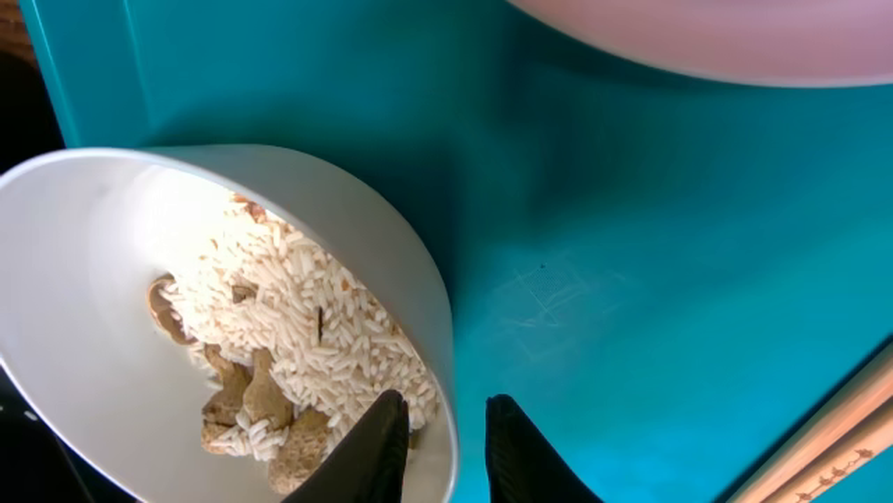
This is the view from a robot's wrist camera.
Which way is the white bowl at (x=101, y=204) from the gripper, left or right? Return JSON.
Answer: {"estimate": "left"}
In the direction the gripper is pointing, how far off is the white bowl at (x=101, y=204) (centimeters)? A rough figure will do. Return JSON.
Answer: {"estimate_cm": 4}
